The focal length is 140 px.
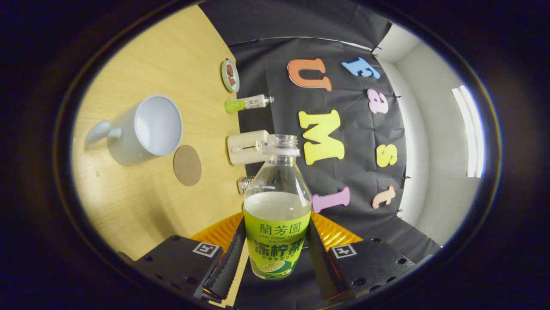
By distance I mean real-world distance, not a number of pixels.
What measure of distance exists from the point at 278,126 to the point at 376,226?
1.213 metres

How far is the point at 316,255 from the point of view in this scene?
7.6 cm

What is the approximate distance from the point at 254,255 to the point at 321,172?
79.2 cm

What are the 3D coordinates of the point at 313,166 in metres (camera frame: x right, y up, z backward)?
(0.209, -0.061, -0.832)

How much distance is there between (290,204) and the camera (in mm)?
103

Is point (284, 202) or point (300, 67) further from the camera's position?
point (300, 67)

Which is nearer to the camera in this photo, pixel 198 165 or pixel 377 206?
pixel 198 165

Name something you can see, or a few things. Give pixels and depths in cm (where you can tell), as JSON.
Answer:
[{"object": "bottle", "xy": [278, 215], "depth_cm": 9.8}, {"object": "wooden table", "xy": [172, 56]}, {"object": "small tube", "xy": [247, 103], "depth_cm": 52.6}, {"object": "white cup", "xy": [144, 129]}, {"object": "little round dish", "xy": [230, 75], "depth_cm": 51.7}, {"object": "cream toaster-like appliance", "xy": [247, 147], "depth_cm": 50.7}]

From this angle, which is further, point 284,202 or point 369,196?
point 369,196

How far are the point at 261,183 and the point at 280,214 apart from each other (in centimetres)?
3.3

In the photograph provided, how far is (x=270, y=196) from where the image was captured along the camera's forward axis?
0.345 ft

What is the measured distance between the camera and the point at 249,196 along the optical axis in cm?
11.1

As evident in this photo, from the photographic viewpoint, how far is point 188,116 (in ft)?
1.015

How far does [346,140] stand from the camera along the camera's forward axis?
2.753ft

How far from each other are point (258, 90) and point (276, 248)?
0.857 metres

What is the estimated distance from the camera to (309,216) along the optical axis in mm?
111

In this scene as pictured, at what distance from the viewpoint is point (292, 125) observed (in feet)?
2.593

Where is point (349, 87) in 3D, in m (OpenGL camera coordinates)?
(0.523, 0.591, -0.791)
